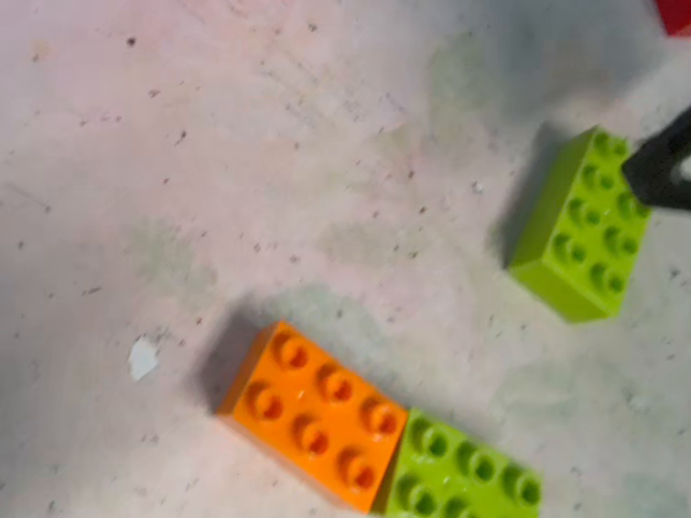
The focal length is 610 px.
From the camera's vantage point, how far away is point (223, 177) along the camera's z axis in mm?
211

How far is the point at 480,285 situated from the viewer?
249 mm

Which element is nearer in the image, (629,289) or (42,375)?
(42,375)

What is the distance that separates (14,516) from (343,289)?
0.123 meters

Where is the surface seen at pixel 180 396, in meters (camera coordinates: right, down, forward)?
(-0.052, 0.040, 0.191)

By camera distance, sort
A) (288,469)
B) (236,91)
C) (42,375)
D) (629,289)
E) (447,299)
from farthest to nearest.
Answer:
(629,289) → (447,299) → (236,91) → (288,469) → (42,375)

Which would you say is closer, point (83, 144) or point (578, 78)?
point (83, 144)

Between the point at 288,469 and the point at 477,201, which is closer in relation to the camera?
the point at 288,469

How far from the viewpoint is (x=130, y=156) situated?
0.197 metres

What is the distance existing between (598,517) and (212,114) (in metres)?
0.184

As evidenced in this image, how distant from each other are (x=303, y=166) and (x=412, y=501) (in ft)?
0.344

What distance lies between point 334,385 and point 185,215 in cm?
6.9

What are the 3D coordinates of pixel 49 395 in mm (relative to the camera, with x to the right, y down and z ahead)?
(-87, 39, 172)

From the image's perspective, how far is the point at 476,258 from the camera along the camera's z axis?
9.89 inches

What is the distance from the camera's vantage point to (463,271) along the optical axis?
0.811ft

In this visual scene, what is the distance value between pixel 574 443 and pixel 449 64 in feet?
0.451

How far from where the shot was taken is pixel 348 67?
0.800 ft

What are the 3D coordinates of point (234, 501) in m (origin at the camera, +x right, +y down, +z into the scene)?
(-0.035, 0.068, 0.193)

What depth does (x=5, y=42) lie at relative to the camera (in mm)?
183

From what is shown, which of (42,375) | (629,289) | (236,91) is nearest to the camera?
(42,375)

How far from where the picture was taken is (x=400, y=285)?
0.234 m

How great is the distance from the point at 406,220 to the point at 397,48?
0.221 ft

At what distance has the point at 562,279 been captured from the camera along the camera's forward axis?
0.805ft
